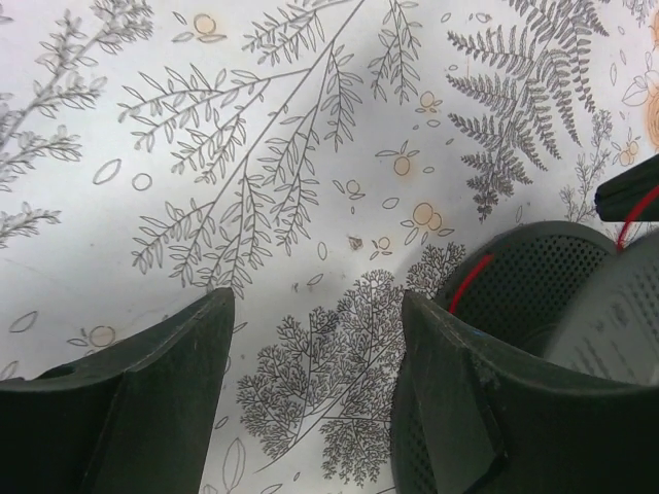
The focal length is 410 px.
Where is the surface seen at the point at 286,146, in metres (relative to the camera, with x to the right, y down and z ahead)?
(-0.014, -0.041, 0.160)

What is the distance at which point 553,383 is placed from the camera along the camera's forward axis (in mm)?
67

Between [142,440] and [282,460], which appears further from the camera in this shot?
[282,460]

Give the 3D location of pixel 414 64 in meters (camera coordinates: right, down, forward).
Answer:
(0.042, -0.084, 0.181)

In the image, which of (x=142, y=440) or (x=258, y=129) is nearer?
(x=142, y=440)

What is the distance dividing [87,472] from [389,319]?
0.14 m

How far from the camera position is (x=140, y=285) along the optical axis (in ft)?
0.47

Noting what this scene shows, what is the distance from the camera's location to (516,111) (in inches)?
8.08

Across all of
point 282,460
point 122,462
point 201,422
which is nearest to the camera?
point 122,462

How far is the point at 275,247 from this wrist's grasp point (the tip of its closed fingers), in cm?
2.8

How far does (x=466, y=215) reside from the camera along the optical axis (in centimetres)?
19.6

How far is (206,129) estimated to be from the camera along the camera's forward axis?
0.488 feet

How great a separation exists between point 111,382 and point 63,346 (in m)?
0.09

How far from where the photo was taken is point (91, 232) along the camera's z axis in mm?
136

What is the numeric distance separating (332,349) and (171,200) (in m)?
0.09

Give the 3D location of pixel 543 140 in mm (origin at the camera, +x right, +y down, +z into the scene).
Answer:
(118, -59, 213)

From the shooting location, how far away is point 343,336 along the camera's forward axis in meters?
0.17

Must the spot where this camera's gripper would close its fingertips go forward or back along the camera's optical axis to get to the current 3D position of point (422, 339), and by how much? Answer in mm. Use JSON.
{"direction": "back", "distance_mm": 29}

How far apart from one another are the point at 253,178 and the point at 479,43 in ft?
0.43

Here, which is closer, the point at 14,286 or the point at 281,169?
the point at 14,286

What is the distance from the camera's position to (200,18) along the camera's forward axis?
0.15m

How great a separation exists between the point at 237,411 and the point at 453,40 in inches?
7.49

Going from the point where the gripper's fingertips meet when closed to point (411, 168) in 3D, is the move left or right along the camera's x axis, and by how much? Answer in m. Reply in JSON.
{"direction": "right", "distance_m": 0.042}

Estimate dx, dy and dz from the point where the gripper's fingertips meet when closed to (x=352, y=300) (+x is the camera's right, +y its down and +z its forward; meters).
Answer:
(0.015, 0.003, 0.025)

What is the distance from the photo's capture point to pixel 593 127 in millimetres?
227

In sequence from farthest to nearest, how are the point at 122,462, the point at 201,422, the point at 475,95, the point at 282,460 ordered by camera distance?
the point at 475,95, the point at 282,460, the point at 201,422, the point at 122,462

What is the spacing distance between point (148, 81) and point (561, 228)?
20.9 centimetres
